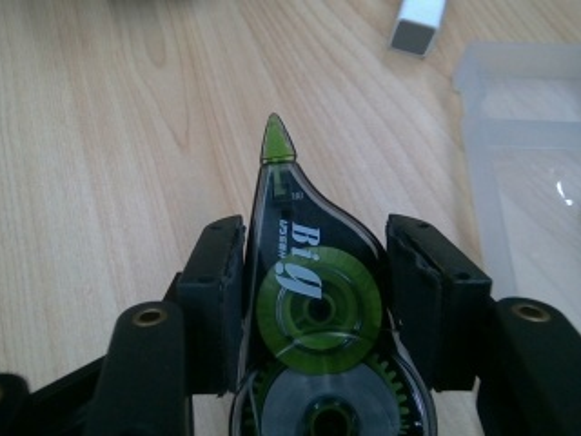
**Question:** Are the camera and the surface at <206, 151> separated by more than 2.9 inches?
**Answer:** yes

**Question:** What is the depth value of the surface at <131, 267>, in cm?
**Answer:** 15.2 centimetres

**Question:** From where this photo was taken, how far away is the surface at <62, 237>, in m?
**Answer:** 0.155 metres

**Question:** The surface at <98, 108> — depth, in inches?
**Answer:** 7.0 inches

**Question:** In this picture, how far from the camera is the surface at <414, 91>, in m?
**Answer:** 0.189 metres

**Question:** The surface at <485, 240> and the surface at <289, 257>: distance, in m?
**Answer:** 0.111 metres

